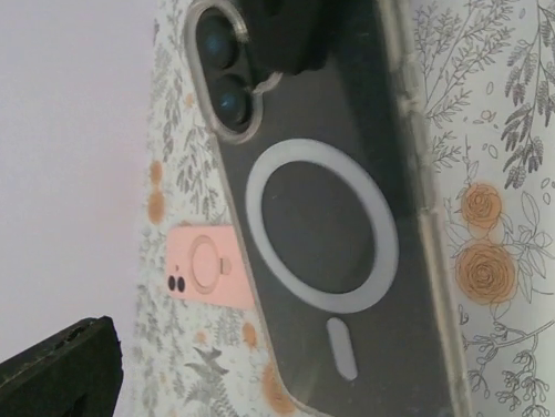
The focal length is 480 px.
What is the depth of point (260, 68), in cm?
13.8
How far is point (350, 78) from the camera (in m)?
0.12
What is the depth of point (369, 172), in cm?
12.9
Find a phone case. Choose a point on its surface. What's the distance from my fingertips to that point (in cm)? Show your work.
Where the fingertips would meet: at (345, 343), depth ≈ 9.5 cm
Phone case: at (205, 270), depth ≈ 47.1 cm
Ahead = object depth - fingertip depth = 47.1 - 9.5 = 37.6 cm
Right of the fingertips ≈ -13.1 cm
Down from the fingertips ≈ 6.4 cm
Distance = √(ahead² + right² + down²) = √(37.6² + (-13.1)² + 6.4²) = 40.3 cm
